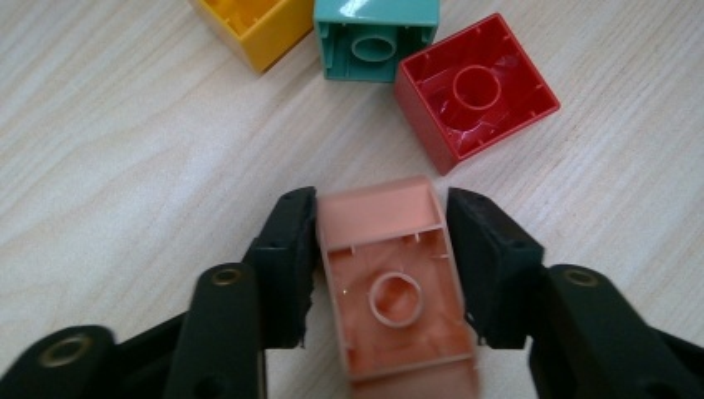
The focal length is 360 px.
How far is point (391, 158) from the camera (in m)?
0.117
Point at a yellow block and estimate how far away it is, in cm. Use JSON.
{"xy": [259, 27], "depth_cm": 10.1}
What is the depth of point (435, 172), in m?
0.115
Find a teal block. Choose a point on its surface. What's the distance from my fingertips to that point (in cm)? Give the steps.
Where the fingertips would meet: pixel (382, 223), depth ≈ 11.4 cm
Teal block: pixel (371, 30), depth ≈ 9.7 cm
Forward = object depth - fingertip depth = 9.7 - 11.4 = -1.7 cm
Right of the fingertips ≈ -0.4 cm
Down from the fingertips ≈ -5.3 cm
Distance = sqrt(forward^2 + right^2 + down^2) = sqrt((-1.7)^2 + (-0.4)^2 + (-5.3)^2) = 5.6 cm
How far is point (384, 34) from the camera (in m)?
0.098
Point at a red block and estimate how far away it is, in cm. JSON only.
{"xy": [472, 92], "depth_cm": 10.2}
